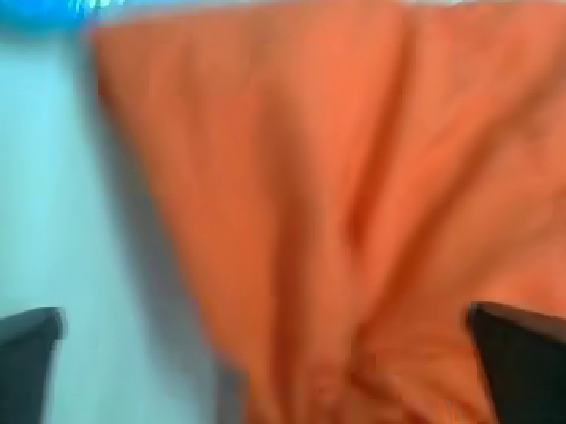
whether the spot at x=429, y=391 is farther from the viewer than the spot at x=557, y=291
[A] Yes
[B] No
B
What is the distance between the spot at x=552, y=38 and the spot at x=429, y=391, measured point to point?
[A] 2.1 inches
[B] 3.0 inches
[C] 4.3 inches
C
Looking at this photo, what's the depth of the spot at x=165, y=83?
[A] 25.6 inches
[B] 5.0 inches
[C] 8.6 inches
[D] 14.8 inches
B
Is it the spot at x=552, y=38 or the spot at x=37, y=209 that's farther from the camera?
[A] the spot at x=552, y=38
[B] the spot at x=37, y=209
A
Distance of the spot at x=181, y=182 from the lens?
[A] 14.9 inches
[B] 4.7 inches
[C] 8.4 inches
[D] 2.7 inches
B
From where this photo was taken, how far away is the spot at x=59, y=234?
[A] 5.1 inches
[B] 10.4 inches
A
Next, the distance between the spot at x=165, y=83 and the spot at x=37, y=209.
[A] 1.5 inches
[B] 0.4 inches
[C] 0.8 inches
A
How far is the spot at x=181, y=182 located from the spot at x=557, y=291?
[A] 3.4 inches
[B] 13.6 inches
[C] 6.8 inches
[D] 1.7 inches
A
